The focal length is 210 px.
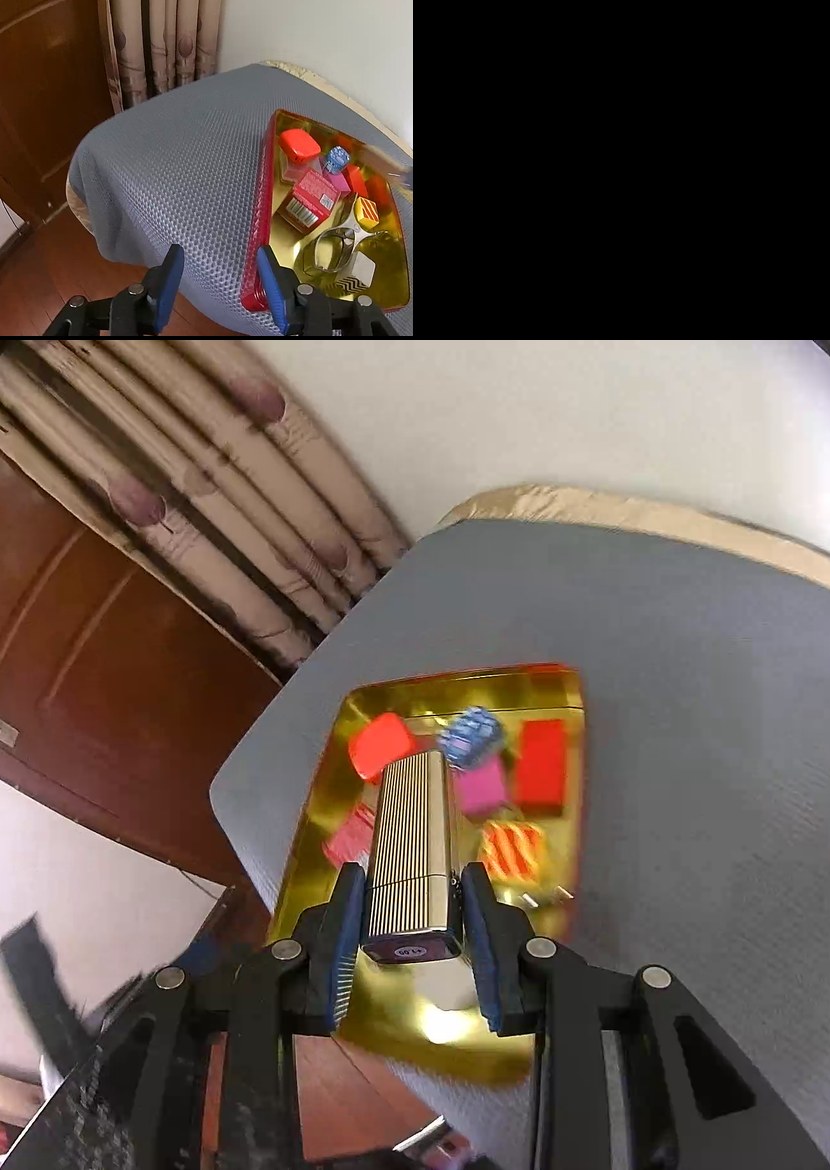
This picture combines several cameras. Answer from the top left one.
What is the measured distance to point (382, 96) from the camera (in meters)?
0.416

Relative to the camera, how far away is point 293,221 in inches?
7.60

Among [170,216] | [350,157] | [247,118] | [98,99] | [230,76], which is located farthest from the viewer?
[98,99]

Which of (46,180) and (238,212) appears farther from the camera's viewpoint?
(46,180)

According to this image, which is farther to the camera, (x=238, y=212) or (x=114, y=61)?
(x=114, y=61)

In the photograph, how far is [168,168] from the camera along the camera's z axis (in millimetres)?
250

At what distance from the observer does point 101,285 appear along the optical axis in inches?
23.86

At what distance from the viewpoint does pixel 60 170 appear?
71.8 cm

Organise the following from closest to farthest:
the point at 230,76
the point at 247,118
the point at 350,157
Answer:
the point at 350,157
the point at 247,118
the point at 230,76

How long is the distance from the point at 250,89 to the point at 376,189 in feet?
0.997

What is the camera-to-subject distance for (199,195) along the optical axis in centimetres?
22.7

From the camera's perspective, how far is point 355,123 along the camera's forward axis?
1.266ft

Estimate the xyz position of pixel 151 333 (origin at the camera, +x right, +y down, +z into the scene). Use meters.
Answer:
(-0.022, 0.060, 0.056)

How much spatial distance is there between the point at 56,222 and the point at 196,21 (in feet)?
3.296

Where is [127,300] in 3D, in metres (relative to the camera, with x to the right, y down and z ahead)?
(-0.031, 0.049, 0.063)

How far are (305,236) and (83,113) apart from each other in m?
0.800

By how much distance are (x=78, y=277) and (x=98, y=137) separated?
657 mm

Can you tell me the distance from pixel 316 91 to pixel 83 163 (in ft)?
1.779

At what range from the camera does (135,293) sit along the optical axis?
2.66 inches

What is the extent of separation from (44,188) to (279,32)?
3.471ft

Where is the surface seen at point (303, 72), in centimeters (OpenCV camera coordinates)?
(27.7, -28.9, 51.9)

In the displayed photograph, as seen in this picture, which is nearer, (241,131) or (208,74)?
(241,131)

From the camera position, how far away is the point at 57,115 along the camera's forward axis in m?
0.587
